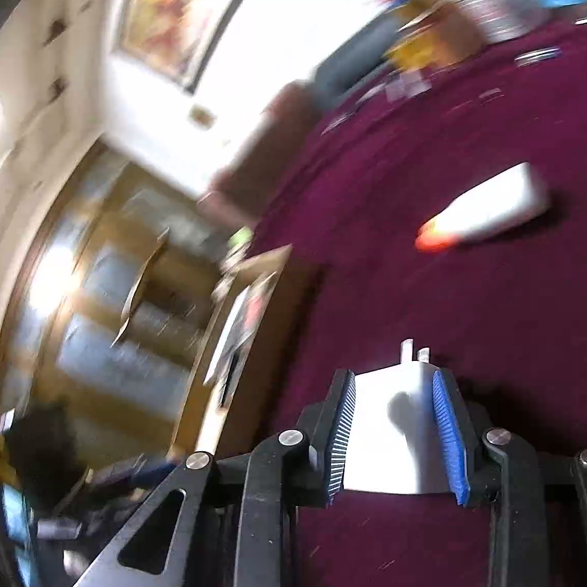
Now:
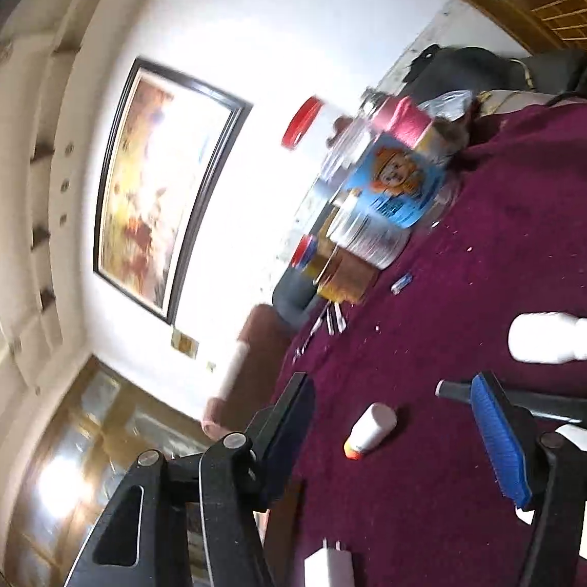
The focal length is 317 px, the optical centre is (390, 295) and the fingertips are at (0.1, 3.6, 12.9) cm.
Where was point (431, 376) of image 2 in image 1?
out of view
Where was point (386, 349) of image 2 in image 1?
[510, 117]
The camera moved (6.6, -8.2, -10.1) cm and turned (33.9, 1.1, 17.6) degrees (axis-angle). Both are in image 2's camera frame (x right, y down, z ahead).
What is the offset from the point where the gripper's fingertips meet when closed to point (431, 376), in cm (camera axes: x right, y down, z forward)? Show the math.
Match in image 1: out of view, so can't triangulate
Estimated depth ≈ 25.4 cm
Right of the camera ≈ 3.4 cm
Down from the camera ≈ 6.7 cm
Offset = (right, down, depth) - fingertips = (3.4, 6.7, 25.4) - (0.1, 3.6, 12.9) = (3.3, 3.1, 12.5) cm
Between the fingers? no
